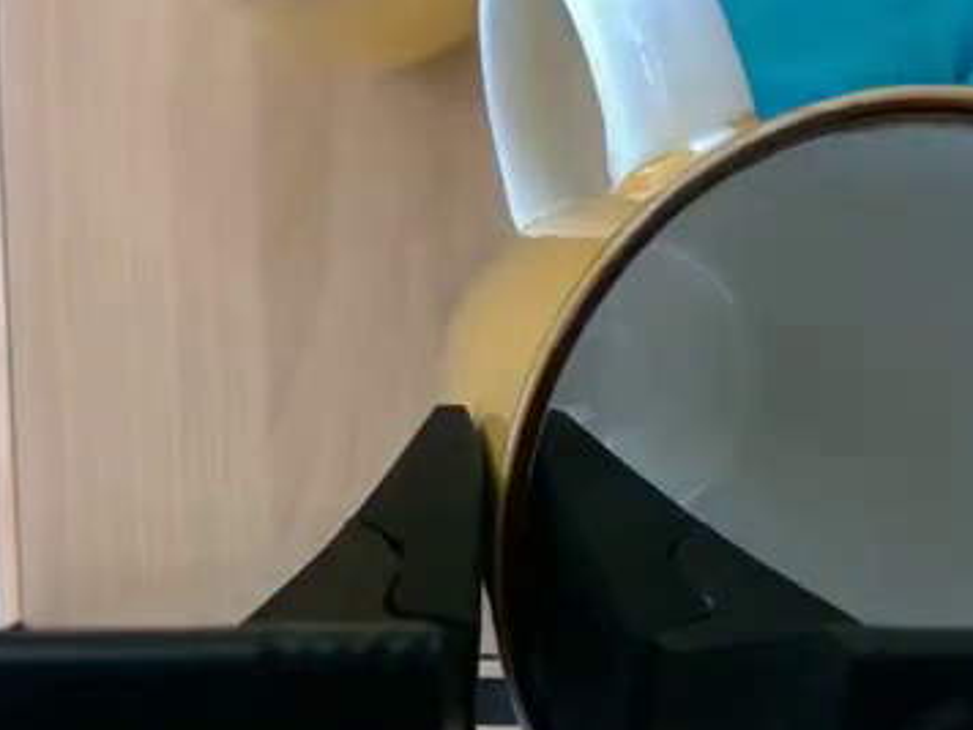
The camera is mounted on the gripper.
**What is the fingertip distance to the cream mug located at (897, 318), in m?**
I'd put it at 0.059 m.

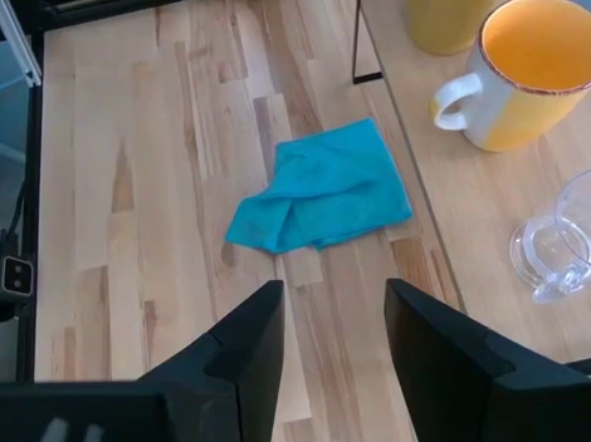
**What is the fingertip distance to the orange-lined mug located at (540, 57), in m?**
I'd put it at 0.305 m.

